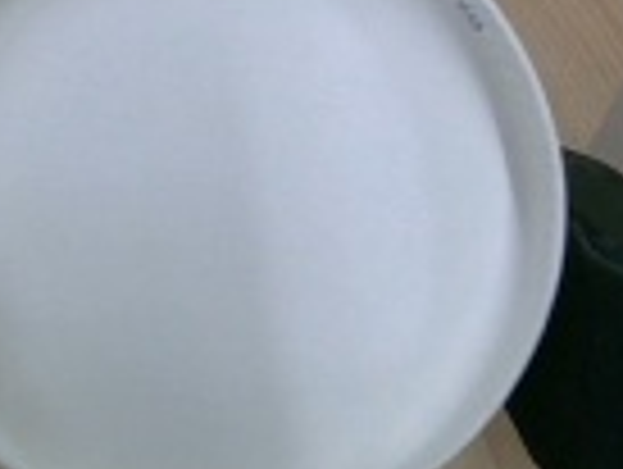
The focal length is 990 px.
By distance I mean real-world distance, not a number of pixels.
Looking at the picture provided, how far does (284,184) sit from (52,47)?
0.86 inches

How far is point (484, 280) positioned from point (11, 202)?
0.038 metres

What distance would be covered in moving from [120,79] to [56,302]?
0.061ft

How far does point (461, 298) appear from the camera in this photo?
3.22 inches

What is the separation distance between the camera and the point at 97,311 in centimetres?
7.7

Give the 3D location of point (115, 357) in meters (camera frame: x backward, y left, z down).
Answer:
(-0.077, 0.015, 0.010)

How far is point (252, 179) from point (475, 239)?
1.8cm

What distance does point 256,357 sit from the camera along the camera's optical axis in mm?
79

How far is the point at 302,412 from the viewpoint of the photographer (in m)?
0.079

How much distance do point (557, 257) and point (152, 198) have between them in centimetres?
3.1

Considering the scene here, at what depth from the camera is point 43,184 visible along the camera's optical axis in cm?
7.7

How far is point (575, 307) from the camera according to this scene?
0.086 metres

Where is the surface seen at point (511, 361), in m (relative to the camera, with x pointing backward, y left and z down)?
(-0.079, -0.014, 0.009)

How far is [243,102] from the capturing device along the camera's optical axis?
80mm

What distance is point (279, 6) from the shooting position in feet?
0.265

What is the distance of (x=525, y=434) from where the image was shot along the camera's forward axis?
0.314 feet

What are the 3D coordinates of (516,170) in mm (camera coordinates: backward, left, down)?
(-84, -16, -5)

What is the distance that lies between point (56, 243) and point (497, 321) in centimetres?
3.5
